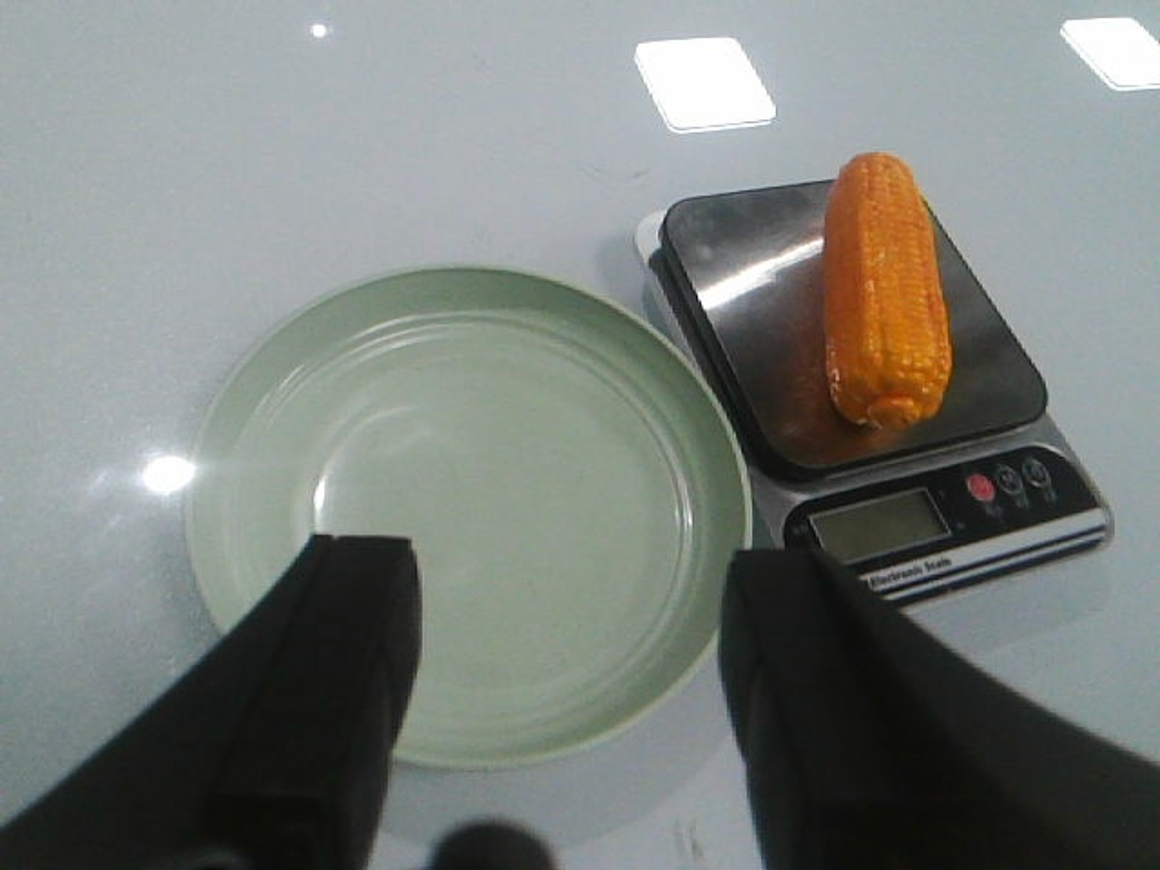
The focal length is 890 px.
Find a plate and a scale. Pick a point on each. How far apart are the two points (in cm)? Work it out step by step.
Plate: at (484, 415), depth ≈ 35.4 cm
Scale: at (952, 502), depth ≈ 35.4 cm
Gap across the image ≈ 18.9 cm
Depth gap = 35.4 − 35.4 = 0.0 cm
Straight-line distance = √(gap across the image² + depth gap²) = √(18.9² + 0.0²) = 18.9 cm
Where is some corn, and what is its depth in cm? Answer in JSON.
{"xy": [889, 330], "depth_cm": 32.2}
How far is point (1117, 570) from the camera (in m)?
0.381
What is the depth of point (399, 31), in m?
0.484
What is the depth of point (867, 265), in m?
0.344
